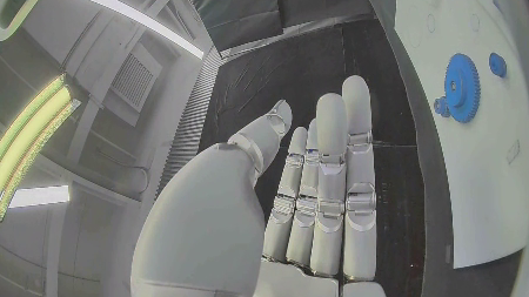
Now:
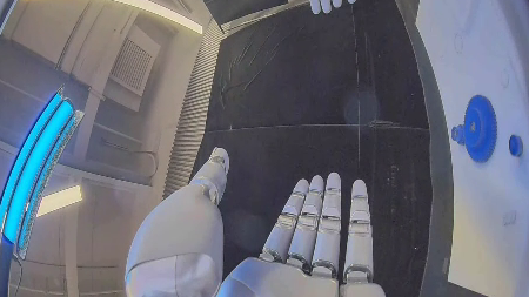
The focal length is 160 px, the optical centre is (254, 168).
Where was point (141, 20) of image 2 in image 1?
[146, 39]
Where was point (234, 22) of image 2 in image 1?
[233, 50]
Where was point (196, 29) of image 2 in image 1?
[197, 55]
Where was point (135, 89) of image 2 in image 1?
[134, 105]
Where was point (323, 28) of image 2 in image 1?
[315, 56]
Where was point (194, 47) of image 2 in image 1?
[194, 72]
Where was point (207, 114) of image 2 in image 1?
[201, 134]
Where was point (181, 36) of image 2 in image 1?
[183, 60]
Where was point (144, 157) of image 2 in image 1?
[136, 172]
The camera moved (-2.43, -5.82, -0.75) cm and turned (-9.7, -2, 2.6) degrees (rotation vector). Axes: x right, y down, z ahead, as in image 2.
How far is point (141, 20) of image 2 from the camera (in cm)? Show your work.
In image 1: (146, 39)
Lens distortion: too large to triangulate
Depth ≈ 139.0 cm
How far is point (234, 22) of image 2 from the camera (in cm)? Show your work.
In image 1: (233, 50)
Lens distortion: too large to triangulate
Depth ≈ 124.2 cm
